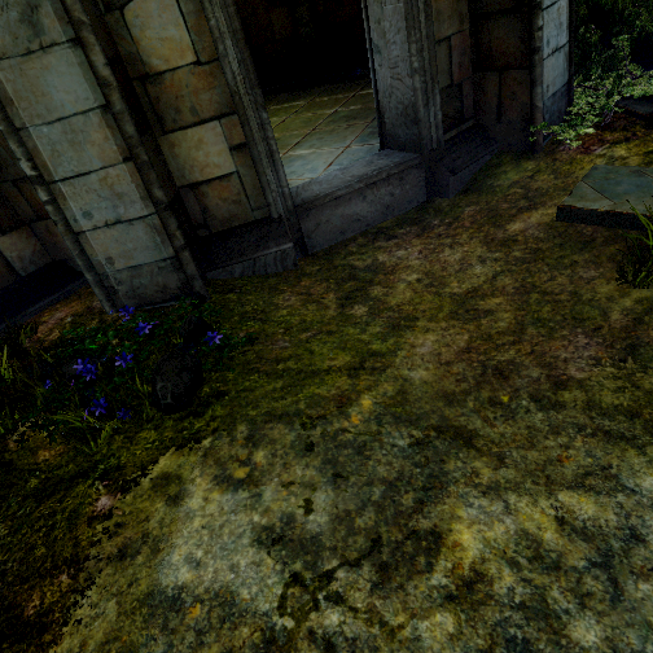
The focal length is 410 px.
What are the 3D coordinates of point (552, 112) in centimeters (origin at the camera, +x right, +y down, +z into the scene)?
(249, -234, 475)

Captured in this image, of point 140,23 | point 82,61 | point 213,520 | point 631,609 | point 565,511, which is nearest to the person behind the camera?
point 631,609

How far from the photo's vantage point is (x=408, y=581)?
1.65m

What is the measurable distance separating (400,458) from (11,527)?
221 centimetres

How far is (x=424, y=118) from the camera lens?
4.53 m

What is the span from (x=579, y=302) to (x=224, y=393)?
2.55m

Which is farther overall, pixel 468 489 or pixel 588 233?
pixel 588 233

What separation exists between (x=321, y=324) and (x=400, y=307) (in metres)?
0.66

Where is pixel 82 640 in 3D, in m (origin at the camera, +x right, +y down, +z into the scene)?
(-1.06, 1.36, 1.70)

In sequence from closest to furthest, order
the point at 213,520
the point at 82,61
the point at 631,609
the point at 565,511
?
the point at 631,609, the point at 565,511, the point at 213,520, the point at 82,61

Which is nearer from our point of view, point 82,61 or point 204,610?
point 204,610

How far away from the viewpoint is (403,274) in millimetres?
3865

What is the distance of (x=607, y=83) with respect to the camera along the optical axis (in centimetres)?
517

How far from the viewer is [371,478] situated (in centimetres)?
206

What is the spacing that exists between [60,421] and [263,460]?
4.96 feet

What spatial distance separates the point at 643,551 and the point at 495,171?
13.6 ft

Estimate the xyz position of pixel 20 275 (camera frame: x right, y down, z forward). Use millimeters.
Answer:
(-3312, -539, 4485)

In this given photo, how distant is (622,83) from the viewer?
4877mm

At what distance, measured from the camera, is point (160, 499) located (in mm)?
2181

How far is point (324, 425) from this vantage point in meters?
2.39

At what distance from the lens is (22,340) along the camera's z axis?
3905 mm

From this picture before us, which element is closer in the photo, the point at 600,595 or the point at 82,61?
the point at 600,595

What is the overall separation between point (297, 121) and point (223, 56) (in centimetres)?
535
